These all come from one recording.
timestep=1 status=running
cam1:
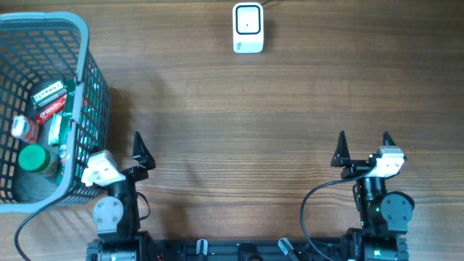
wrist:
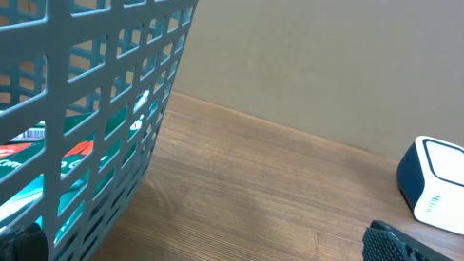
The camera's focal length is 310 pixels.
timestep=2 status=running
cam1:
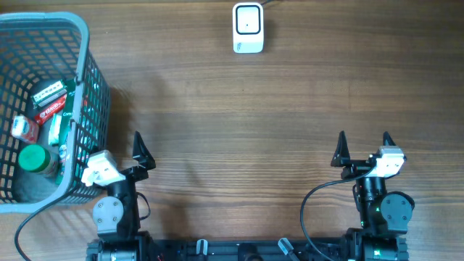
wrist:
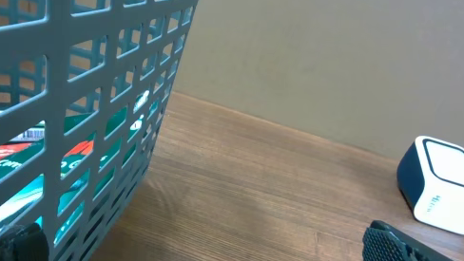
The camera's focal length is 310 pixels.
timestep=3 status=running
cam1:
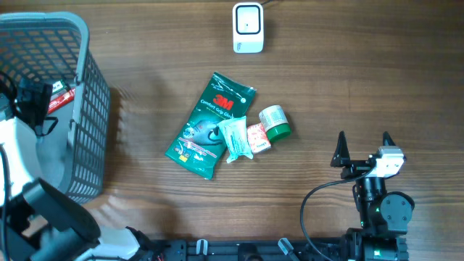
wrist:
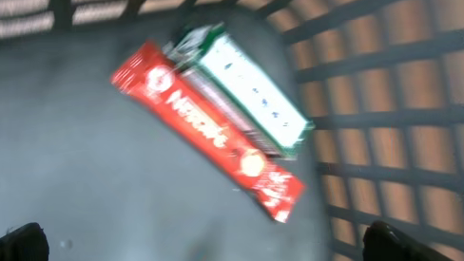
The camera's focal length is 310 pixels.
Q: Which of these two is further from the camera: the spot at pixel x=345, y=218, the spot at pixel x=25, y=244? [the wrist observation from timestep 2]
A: spot at pixel x=345, y=218
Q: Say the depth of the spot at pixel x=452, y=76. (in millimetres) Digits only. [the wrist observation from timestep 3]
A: 151
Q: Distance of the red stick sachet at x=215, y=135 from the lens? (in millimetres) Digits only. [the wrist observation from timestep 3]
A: 202
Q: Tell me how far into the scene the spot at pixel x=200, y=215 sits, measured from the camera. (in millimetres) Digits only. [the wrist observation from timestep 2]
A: 358
